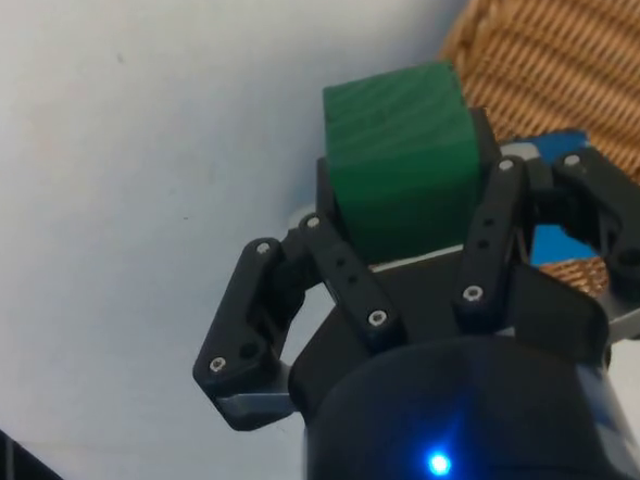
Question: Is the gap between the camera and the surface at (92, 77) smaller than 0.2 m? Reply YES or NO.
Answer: NO.

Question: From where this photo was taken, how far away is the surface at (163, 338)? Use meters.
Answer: 0.506 m.

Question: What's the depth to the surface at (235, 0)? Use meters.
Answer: 0.331 m.

